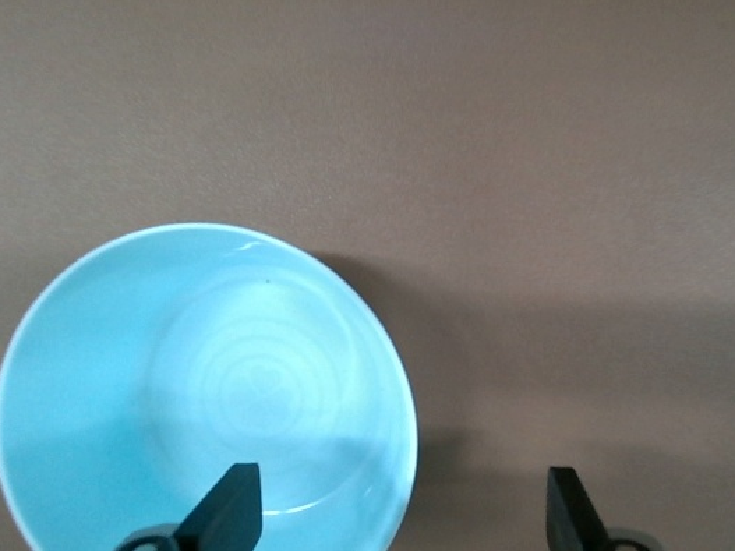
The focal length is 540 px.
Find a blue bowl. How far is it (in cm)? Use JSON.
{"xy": [191, 350], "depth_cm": 18.5}
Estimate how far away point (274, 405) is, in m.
0.189
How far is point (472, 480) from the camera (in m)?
0.192
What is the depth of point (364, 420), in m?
0.182
